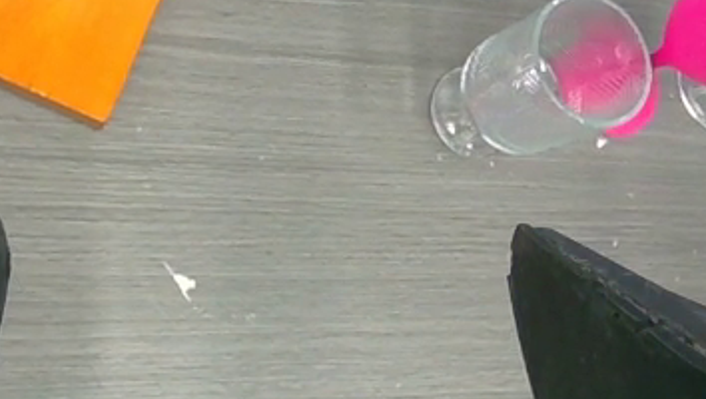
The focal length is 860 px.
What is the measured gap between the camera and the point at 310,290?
465 mm

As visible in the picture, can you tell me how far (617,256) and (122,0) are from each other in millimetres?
331

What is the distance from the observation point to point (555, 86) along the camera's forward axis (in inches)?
17.74

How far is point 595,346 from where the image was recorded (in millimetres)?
116

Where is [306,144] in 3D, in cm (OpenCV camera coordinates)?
(-2.7, -3.1, 47.5)

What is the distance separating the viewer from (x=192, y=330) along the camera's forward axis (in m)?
0.437

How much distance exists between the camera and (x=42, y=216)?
415mm

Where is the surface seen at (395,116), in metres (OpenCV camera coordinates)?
(0.024, -0.048, 0.499)

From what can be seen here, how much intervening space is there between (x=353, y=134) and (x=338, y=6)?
0.076 m

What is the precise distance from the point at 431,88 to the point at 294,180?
0.343 feet

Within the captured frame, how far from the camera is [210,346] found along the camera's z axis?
440 mm

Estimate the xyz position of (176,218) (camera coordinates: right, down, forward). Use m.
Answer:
(-0.092, 0.010, 0.441)

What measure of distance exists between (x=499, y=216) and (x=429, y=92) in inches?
3.27

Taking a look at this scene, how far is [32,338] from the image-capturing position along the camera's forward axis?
1.333 feet

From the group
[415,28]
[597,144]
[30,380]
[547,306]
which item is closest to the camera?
[547,306]

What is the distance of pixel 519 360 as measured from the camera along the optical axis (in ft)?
1.670

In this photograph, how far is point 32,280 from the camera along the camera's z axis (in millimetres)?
409

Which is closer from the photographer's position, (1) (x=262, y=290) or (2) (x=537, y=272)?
(2) (x=537, y=272)

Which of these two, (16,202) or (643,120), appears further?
(643,120)

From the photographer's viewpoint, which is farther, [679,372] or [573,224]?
[573,224]

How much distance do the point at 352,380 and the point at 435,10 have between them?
0.221 m

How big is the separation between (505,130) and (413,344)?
127 millimetres

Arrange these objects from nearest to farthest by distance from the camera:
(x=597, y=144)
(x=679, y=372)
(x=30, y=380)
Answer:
(x=679, y=372), (x=30, y=380), (x=597, y=144)
